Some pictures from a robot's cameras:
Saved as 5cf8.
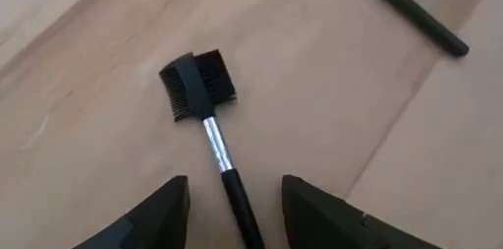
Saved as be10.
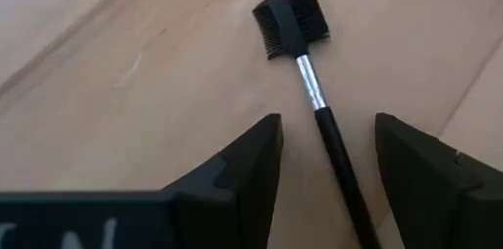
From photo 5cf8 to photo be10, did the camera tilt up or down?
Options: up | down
down

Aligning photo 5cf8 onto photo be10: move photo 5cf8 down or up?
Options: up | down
up

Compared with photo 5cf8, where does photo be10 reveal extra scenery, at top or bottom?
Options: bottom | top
bottom

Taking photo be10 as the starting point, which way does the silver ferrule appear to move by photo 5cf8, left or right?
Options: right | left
left

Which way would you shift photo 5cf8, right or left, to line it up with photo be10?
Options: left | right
right

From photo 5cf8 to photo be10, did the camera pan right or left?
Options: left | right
left

